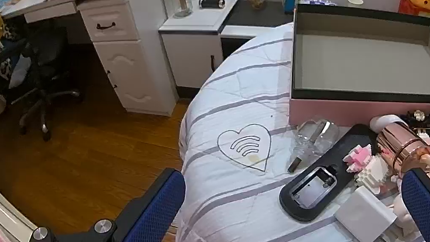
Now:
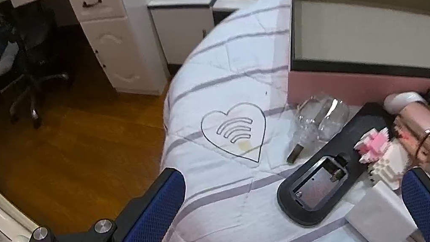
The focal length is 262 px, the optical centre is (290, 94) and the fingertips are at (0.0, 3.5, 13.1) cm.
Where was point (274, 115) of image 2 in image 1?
[278, 134]
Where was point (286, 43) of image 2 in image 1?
[289, 74]
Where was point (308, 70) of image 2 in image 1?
[306, 97]
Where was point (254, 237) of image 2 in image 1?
[260, 230]
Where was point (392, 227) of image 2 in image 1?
[373, 224]
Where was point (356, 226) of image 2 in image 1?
[344, 223]
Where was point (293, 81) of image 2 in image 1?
[294, 106]
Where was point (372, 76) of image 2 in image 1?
[361, 102]
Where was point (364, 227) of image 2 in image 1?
[350, 223]
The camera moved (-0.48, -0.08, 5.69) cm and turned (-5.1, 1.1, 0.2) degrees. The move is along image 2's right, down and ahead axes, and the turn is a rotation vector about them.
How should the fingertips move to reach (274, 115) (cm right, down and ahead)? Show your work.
Match in image 1: (278, 134)
Lens distortion: small
Corrected for the turn = (278, 134) rotated by (5.1, -1.1, -0.2) degrees = (273, 110)
Shift in y = 110 - 115 = -5 px, too small to triangulate
Depth: about 26.3 cm
Right of the camera = (x - centre x) * depth / focal length = (274 - 290) * 26.3 / 262 = -1.6 cm
Down from the camera = (y - centre y) * depth / focal length = (115 - 94) * 26.3 / 262 = 2.1 cm
Offset = (right, down, depth) - fingertips = (-1.6, 2.1, 26.3) - (0.0, 3.5, 13.1) = (-1.6, -1.4, 13.2) cm
If I closed now, would that point be between the fingertips? no
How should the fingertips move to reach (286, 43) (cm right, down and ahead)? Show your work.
Match in image 1: (289, 74)
Lens distortion: small
Corrected for the turn = (289, 74) rotated by (5.1, -1.1, -0.2) degrees = (284, 50)
Shift in y = 50 - 43 = 7 px, too small to triangulate
Depth: about 34.2 cm
Right of the camera = (x - centre x) * depth / focal length = (286 - 290) * 34.2 / 262 = -0.5 cm
Down from the camera = (y - centre y) * depth / focal length = (43 - 94) * 34.2 / 262 = -6.7 cm
Offset = (right, down, depth) - fingertips = (-0.5, -6.7, 34.2) - (0.0, 3.5, 13.1) = (-0.5, -10.2, 21.1) cm
If I closed now, would that point be between the fingertips? no
